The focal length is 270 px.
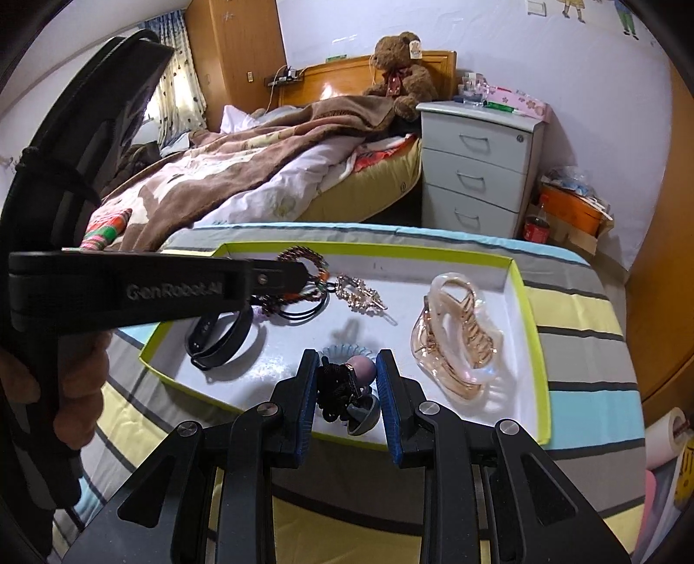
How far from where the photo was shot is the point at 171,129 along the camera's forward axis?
5.797 ft

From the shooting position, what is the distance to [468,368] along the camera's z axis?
0.414ft

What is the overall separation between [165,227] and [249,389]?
518 mm

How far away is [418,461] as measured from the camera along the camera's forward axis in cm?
6.4

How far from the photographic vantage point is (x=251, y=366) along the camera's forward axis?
0.183 metres

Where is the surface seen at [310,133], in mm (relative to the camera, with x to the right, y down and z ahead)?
(-109, -500, 736)

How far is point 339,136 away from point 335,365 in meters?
0.827

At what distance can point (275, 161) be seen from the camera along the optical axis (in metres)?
0.733

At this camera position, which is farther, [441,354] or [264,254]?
[264,254]

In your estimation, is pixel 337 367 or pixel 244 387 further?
pixel 244 387

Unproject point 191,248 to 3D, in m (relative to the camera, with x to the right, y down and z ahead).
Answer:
(-0.213, -0.061, 0.326)

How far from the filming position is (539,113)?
620 mm

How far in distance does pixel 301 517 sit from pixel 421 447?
0.338 feet

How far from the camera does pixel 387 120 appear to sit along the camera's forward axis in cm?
85.6

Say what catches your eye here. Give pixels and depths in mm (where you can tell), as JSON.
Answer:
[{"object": "gold hairpin", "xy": [360, 295], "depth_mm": 216}, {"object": "black wristband", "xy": [217, 338]}]

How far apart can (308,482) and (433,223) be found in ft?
3.353

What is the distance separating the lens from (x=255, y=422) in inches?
2.79

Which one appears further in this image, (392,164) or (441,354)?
(392,164)
